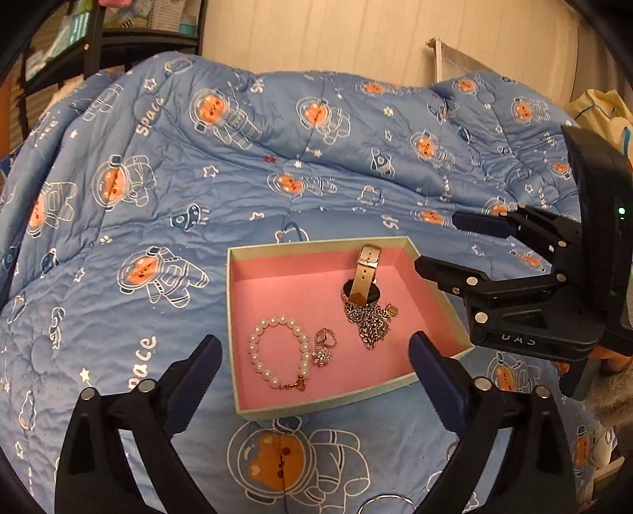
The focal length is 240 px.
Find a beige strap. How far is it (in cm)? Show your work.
Pixel: (362, 283)
Edges: (354, 303), (373, 245)
Span in pixels = sqrt((373 - 354)**2 + (303 - 245)**2) = 61 px
Actual span ~ 5.9 cm
Distance from the camera = focal length * actual span / span in pixels = 240 * 5.9 / 61 = 23.2 cm
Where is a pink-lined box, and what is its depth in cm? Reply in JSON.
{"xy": [276, 285], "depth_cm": 25.5}
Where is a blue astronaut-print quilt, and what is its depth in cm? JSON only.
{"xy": [237, 178], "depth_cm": 36.1}
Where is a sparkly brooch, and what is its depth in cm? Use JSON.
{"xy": [321, 356], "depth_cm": 20.6}
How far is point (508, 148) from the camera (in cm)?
45.7
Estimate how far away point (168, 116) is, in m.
0.276
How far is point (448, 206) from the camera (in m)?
0.454
